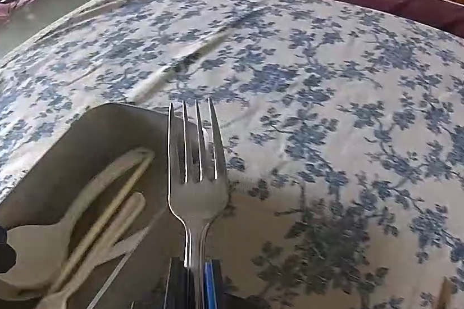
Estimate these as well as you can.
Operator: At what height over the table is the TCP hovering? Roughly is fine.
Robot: The drop is 4 inches.
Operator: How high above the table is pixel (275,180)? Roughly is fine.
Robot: It's 0 inches up.
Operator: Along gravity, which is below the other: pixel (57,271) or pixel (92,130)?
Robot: It's pixel (57,271).
